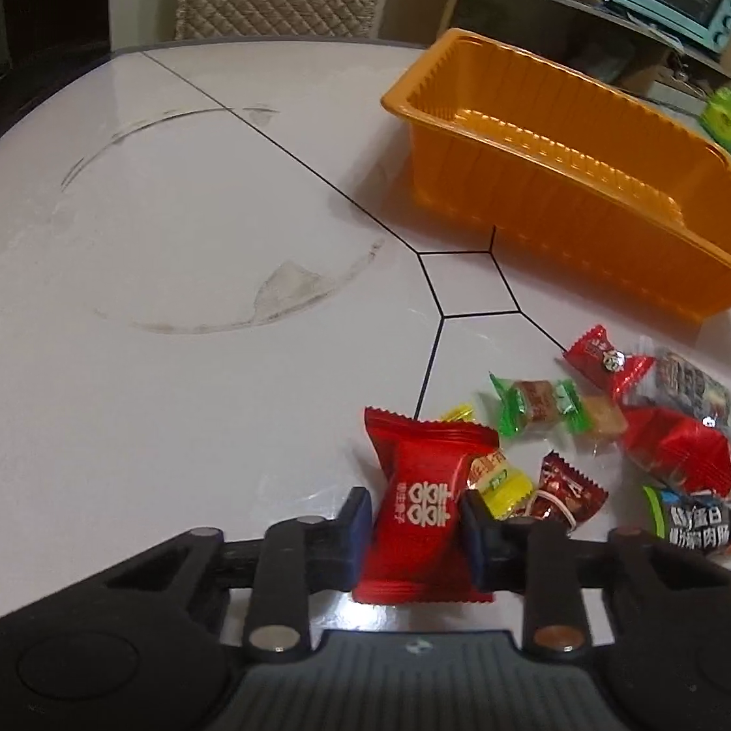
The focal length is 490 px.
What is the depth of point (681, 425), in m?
0.179
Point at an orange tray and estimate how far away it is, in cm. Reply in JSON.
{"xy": [515, 169], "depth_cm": 23.6}
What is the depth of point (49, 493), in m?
0.147
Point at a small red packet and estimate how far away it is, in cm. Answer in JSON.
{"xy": [414, 561], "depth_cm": 13.8}
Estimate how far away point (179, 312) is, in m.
0.204
